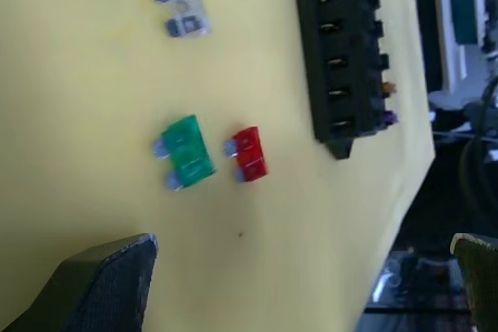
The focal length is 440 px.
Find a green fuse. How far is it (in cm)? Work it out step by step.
Location: (181, 143)
Edge pixels: (171, 125), (193, 184)
Span in the image = √((193 - 171)² + (184 - 125)²) = 63 px
Physical span ≈ 1.8 cm
Depth = focal length × physical span / span in the image = 440 × 1.8 / 63 = 12.6 cm
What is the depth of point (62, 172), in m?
0.089
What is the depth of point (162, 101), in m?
0.118
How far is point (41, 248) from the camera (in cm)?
8.3
